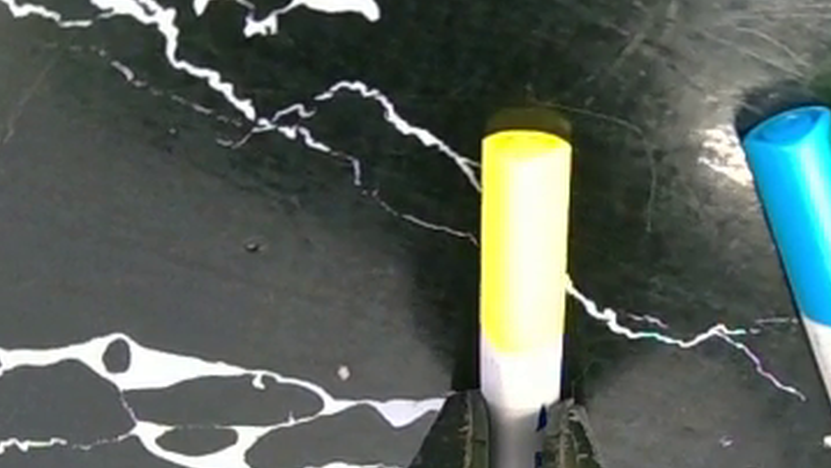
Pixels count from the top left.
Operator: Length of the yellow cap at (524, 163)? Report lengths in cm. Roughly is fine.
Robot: approx. 3 cm
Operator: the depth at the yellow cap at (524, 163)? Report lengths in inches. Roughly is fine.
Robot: approx. 5 in
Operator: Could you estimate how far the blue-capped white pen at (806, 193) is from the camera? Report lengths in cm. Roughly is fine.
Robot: approx. 12 cm
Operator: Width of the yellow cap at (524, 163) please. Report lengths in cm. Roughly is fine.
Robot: approx. 1 cm
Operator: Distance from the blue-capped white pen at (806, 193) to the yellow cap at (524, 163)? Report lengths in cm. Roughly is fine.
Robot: approx. 4 cm
